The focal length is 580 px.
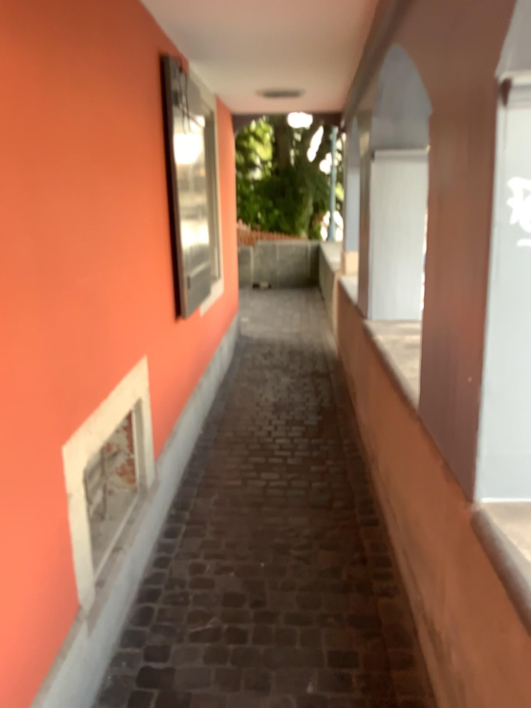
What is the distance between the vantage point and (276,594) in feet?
7.04

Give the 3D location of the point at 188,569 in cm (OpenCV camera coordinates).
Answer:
(-31, 86, 230)

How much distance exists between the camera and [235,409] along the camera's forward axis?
13.0ft

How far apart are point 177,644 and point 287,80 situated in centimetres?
354

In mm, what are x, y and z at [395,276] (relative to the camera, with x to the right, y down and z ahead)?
(734, -429, 3326)

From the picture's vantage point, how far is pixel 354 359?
3713 millimetres

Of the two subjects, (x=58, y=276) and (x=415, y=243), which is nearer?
(x=58, y=276)

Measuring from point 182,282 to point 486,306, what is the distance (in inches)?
82.7

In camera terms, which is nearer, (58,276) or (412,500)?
(58,276)

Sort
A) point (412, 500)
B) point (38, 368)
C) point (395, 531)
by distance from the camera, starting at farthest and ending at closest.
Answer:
point (395, 531)
point (412, 500)
point (38, 368)

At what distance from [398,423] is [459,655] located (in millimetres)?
922

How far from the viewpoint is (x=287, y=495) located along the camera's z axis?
2859mm

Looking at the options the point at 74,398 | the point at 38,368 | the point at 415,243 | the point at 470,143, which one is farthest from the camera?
the point at 415,243

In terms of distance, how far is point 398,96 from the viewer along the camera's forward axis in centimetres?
292

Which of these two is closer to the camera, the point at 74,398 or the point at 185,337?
the point at 74,398

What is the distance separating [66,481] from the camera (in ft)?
5.18

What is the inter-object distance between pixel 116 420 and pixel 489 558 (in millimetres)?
1357

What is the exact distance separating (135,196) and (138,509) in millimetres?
1264

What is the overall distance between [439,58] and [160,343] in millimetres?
1693

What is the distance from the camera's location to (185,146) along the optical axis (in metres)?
3.17

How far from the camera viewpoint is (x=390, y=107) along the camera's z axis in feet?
10.3

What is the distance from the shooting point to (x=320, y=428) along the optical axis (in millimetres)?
3648

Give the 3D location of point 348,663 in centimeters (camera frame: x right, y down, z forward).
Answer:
(26, 98, 183)
